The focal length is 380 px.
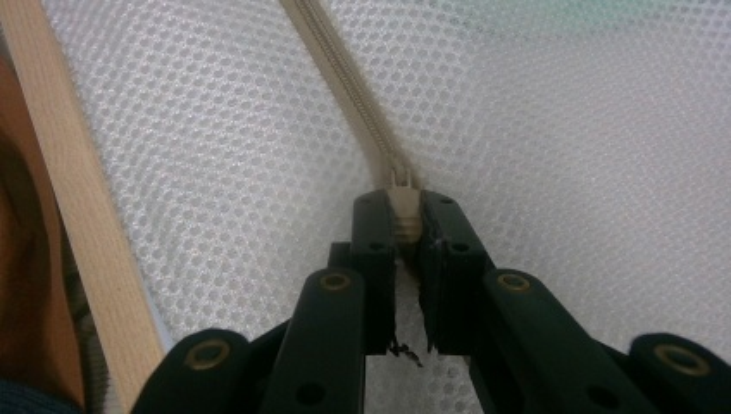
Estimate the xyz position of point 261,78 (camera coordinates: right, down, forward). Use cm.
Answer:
(-3.6, -4.5, 13.1)

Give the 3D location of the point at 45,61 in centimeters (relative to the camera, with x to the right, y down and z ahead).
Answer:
(-12.7, -5.8, 14.8)

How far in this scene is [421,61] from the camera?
0.439 ft

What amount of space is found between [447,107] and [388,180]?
4.1cm

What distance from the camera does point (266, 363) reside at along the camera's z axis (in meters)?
0.06

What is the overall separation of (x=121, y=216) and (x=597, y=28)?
18.7 cm

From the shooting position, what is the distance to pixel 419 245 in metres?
0.09

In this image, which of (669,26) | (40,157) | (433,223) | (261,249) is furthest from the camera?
(40,157)

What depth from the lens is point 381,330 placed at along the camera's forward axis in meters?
0.08

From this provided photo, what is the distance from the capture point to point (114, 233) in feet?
0.43

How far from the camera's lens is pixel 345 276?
0.234 feet

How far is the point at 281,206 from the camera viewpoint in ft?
0.37

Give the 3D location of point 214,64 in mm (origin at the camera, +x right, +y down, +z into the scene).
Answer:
(-53, -50, 131)

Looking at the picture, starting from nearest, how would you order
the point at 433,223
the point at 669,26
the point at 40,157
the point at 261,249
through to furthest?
the point at 433,223 < the point at 261,249 < the point at 669,26 < the point at 40,157

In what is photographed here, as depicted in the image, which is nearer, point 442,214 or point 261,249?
point 442,214

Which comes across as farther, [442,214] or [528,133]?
[528,133]

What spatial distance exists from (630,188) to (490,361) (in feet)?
0.34

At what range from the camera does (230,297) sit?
0.12 metres

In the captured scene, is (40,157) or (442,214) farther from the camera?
(40,157)

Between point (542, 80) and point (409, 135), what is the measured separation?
5.8cm

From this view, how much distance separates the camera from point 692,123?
138 mm

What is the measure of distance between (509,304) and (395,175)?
0.06 meters

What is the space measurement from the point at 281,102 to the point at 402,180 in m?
0.05
